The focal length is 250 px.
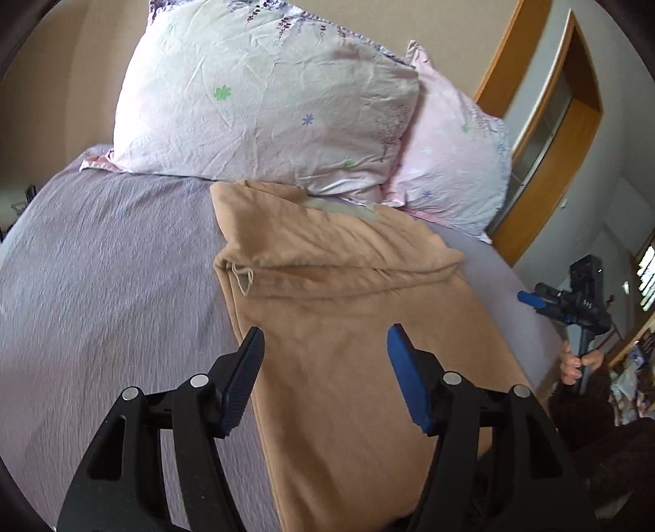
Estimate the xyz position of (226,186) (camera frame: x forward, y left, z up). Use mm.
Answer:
(324, 141, 112)

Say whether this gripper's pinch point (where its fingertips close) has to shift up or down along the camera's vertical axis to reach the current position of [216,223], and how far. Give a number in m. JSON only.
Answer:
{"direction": "up", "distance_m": 0.088}

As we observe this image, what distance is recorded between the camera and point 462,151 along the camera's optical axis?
49.6cm

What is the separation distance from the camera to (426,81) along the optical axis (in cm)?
44.9

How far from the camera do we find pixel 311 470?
0.130m

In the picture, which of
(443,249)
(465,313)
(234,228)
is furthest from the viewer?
(443,249)

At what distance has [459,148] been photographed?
491 mm

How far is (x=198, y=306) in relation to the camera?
198mm

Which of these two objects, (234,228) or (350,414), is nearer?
(350,414)

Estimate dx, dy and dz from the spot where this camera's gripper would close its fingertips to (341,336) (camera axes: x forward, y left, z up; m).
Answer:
(0.104, -0.015, -0.032)

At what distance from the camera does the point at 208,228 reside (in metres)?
0.280

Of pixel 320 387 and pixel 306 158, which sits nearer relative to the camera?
pixel 320 387

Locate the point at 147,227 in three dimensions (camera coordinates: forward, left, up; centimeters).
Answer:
(23.8, 20.7, 4.5)

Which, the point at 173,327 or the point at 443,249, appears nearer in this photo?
the point at 173,327

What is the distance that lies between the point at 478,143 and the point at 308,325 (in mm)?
605

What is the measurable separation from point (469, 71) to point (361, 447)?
0.859m

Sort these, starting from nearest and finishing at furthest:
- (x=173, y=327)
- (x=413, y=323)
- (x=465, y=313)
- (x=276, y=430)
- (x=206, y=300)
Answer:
(x=276, y=430)
(x=173, y=327)
(x=206, y=300)
(x=413, y=323)
(x=465, y=313)

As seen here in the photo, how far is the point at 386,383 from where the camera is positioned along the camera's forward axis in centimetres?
21.2

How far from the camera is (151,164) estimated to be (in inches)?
11.52

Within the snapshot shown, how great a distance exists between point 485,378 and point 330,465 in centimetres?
24.2

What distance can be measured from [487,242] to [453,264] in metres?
0.480

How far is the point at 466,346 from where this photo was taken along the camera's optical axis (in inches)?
11.71

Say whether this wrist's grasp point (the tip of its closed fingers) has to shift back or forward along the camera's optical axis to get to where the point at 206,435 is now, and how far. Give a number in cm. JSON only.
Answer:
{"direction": "back", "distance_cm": 8.1}

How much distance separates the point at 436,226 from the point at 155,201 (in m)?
0.632

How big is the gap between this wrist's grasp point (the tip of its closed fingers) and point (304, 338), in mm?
93

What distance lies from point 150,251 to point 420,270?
14.84 inches

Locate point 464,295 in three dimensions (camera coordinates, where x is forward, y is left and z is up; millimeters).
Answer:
(393, -242, -52)
